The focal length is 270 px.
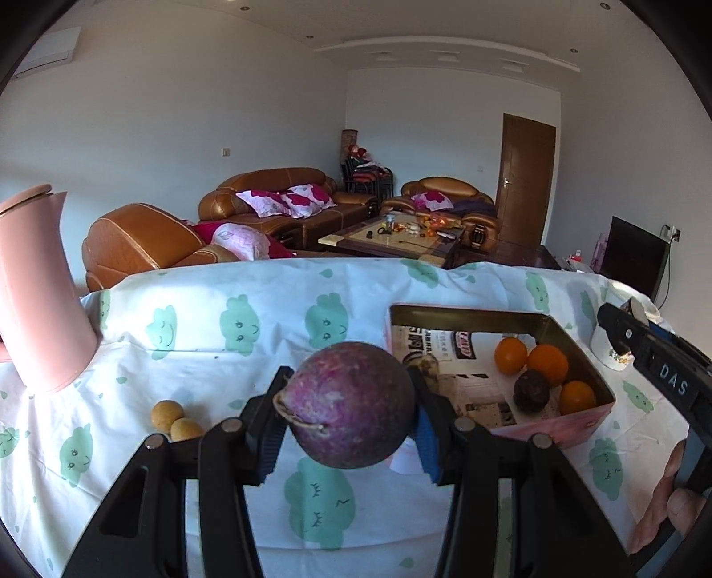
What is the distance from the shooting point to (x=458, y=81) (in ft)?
9.55

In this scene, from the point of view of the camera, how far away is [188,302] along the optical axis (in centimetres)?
26.1

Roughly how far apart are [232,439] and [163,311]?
254 millimetres

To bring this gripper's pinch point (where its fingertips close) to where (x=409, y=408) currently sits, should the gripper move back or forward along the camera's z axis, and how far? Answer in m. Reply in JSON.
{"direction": "back", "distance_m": 0.040}

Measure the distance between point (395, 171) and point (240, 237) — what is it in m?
3.57

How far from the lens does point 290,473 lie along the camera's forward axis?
0.499 ft

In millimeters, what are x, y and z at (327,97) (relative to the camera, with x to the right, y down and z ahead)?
(-318, -3194, 3306)

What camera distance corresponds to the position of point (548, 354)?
7.93 inches

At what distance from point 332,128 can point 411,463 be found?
4.57 meters

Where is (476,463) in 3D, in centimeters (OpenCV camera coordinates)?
(3.5, 4.4, 5.9)

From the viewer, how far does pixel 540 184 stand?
10.310 feet

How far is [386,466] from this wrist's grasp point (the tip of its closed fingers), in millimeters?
86

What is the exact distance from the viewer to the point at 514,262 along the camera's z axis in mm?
2993

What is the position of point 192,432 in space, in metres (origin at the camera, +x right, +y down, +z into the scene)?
(-0.108, 0.089, 0.152)

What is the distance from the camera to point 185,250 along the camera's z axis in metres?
0.95

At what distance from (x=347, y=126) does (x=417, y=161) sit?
135.7 cm

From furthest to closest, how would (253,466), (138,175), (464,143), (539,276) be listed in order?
1. (464,143)
2. (138,175)
3. (539,276)
4. (253,466)

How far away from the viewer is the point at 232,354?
0.25 meters

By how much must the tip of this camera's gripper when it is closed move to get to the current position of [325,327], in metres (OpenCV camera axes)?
(-0.022, -0.011, 0.146)

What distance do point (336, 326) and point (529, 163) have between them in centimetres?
452.7

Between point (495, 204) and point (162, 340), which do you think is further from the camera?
point (495, 204)

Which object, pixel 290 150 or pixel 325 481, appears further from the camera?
pixel 290 150

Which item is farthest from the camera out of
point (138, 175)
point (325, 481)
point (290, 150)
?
point (290, 150)

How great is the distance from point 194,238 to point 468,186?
365.7cm

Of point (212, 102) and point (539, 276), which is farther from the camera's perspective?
point (212, 102)

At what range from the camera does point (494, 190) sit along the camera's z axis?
137.98 inches

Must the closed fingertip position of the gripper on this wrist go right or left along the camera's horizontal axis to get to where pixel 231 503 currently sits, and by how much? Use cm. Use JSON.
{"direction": "left", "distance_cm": 2.7}
